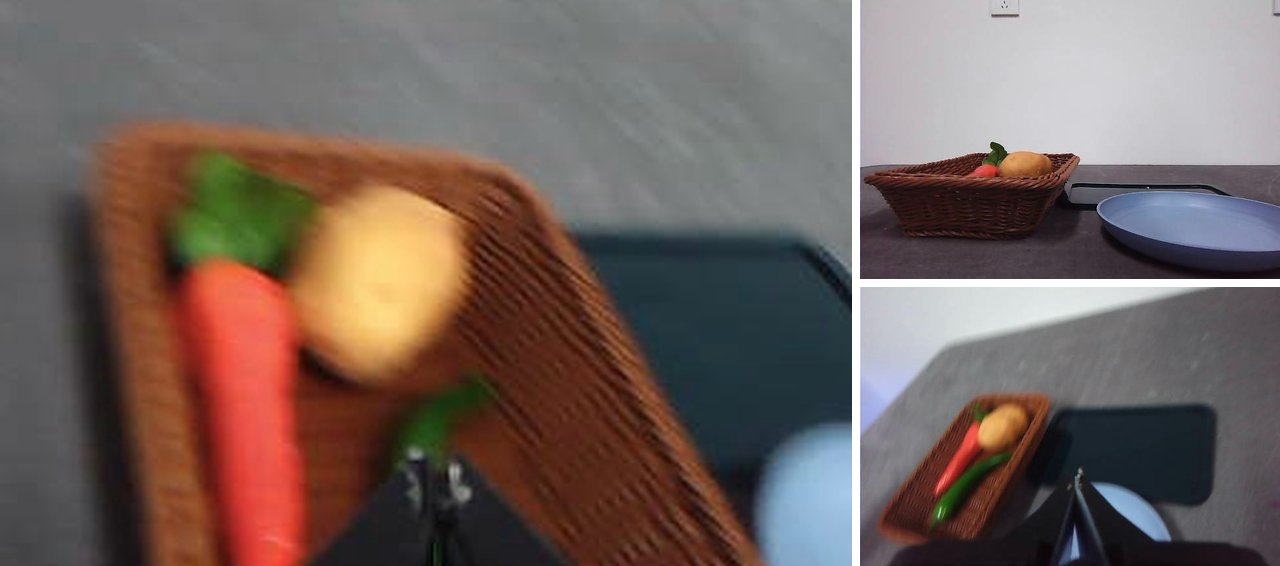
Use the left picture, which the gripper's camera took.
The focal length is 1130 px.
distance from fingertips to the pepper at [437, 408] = 12 inches
